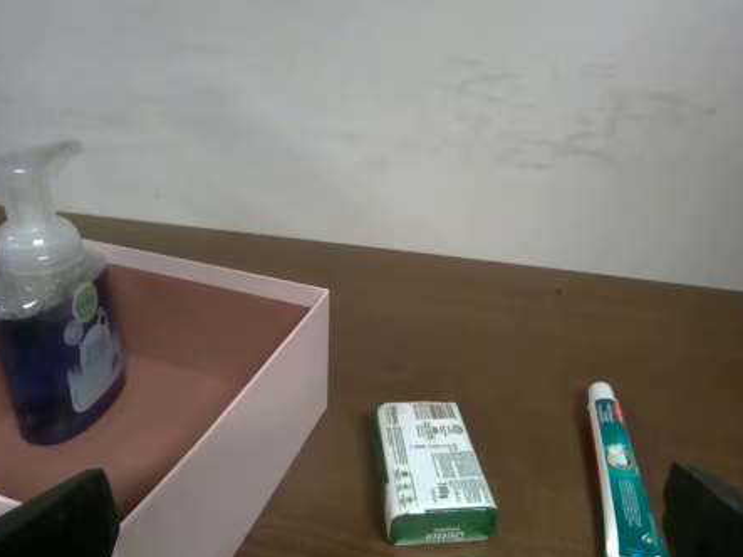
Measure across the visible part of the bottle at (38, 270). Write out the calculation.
Actual span: about 16.9 cm
Edges: (13, 153), (75, 435)
Span in pixels = sqrt((75 - 13)^2 + (435 - 153)^2) = 289 px
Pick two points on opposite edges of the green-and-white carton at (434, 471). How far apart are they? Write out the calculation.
Actual span: about 5.2 cm
Edges: (385, 477), (478, 466)
Span in pixels = sqrt((478 - 385)^2 + (477 - 466)^2) = 94 px
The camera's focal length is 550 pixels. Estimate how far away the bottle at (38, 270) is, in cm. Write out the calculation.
Distance from the camera = focal length * actual span / span in pixels = 550 * 16.9 / 289 = 32.2 cm
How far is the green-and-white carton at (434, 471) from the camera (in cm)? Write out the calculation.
Distance from the camera = focal length * actual span / span in pixels = 550 * 5.2 / 94 = 30.4 cm
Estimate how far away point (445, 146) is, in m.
0.576
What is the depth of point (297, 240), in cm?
64.4
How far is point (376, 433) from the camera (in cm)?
33.3
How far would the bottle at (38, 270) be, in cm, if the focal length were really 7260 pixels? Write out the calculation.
Distance from the camera = focal length * actual span / span in pixels = 7260 * 16.9 / 289 = 424.5 cm
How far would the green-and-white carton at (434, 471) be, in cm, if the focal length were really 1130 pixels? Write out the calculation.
Distance from the camera = focal length * actual span / span in pixels = 1130 * 5.2 / 94 = 62.5 cm
